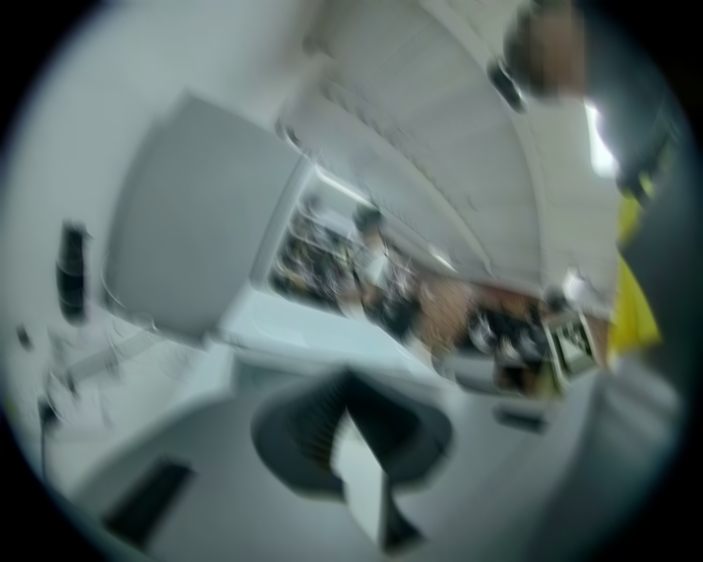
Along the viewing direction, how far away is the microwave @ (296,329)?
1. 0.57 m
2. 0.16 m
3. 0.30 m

3

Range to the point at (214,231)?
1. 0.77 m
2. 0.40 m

2

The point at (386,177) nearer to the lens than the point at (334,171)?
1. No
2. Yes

2

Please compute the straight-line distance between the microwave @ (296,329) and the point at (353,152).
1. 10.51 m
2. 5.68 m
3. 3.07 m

3

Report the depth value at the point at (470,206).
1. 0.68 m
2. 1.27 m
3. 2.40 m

3

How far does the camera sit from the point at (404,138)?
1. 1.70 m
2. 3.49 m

1

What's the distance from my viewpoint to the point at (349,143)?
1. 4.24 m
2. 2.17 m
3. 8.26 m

2

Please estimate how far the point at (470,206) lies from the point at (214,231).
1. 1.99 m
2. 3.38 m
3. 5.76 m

2

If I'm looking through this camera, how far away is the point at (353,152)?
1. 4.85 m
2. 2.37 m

2

